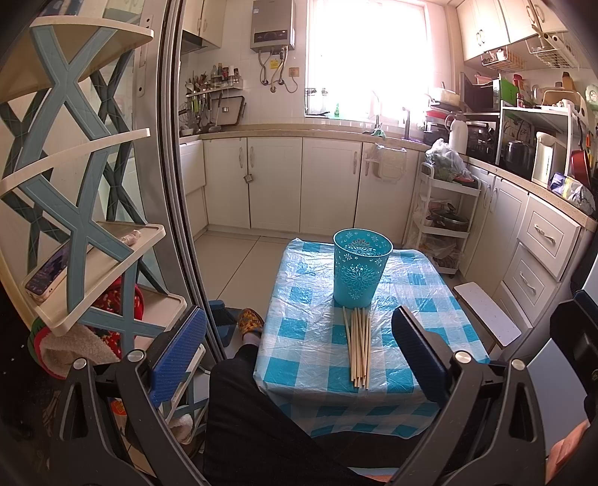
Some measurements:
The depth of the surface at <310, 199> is 1.51 meters.
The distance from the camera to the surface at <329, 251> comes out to 0.75 meters.
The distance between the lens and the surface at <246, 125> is 1.77 meters.
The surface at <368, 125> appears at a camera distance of 1.66 meters.
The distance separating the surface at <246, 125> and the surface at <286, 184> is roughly 0.78 meters.
